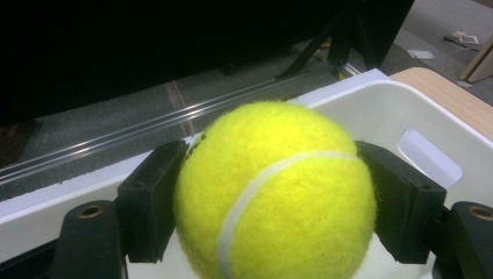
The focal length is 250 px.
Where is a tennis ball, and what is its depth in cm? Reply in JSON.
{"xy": [274, 199], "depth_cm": 6.3}
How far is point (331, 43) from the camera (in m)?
1.317
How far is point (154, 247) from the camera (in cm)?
6.8
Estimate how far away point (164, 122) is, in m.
1.165
